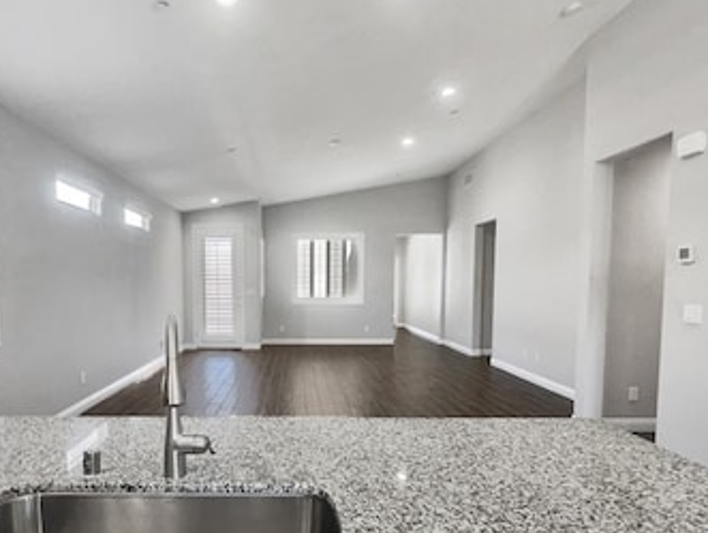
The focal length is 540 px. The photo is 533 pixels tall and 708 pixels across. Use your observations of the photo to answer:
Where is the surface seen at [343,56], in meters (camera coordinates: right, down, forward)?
(-0.12, -1.41, 3.98)

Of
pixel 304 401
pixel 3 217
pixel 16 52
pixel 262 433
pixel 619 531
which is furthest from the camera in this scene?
pixel 304 401

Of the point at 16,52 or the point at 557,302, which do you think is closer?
the point at 16,52

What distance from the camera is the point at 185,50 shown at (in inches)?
129

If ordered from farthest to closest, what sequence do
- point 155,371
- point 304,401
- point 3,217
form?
point 155,371 → point 304,401 → point 3,217

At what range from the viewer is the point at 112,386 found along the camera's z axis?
5513 mm

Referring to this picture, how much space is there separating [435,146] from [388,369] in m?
3.09

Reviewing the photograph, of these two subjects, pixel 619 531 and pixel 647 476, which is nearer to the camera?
pixel 619 531

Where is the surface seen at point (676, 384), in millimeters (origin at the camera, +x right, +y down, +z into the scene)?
(2009, 776, 3638)

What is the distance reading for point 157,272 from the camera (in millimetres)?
7422

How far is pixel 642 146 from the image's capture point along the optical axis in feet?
13.8

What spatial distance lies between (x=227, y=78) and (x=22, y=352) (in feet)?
8.13

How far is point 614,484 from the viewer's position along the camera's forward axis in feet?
3.52

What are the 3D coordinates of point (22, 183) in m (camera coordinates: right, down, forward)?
(-2.48, -0.61, 3.87)

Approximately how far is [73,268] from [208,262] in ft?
15.1

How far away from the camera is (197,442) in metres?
1.07

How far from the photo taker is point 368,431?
1.42 m

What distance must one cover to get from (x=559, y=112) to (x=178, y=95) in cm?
412

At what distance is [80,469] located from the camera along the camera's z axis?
1047mm

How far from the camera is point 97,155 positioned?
5.15 meters

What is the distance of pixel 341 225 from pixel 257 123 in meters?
5.25

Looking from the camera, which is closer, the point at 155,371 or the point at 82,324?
the point at 82,324

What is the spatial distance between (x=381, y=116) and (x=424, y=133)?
125cm
